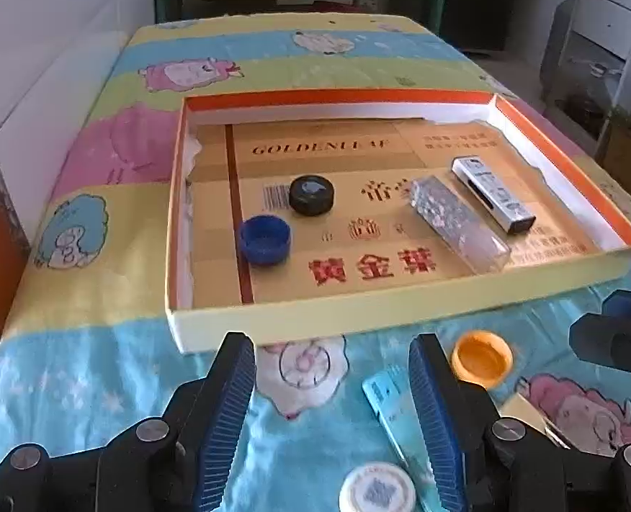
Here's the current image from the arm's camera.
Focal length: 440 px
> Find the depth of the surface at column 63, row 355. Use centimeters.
approximately 20 cm
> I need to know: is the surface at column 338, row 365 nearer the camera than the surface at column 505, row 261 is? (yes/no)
yes
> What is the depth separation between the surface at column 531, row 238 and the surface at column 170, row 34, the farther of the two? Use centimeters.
approximately 31 cm
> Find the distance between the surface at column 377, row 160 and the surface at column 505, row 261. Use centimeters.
approximately 14 cm
